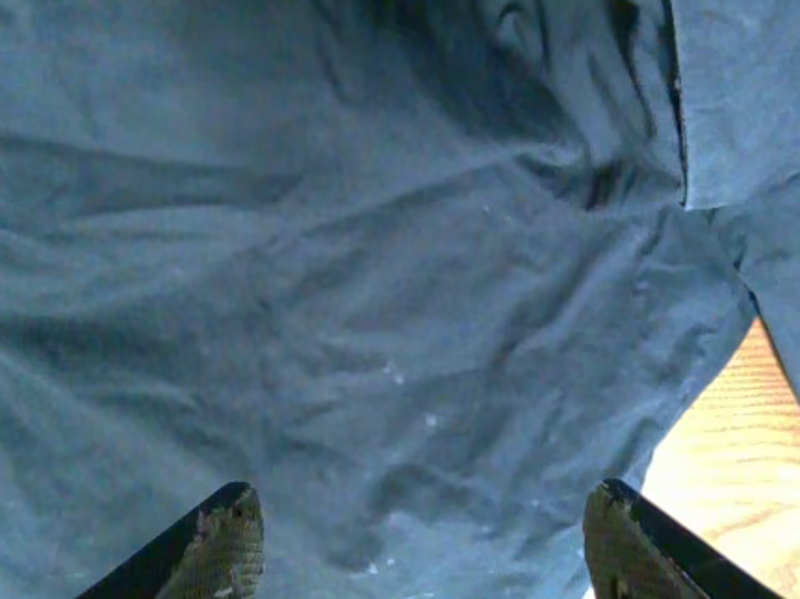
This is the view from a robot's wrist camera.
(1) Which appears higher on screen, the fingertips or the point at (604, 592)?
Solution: the fingertips
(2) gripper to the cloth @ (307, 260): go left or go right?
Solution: left
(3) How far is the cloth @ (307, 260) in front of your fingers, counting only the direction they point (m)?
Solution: 0.129
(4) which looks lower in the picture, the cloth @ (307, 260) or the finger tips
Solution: the finger tips
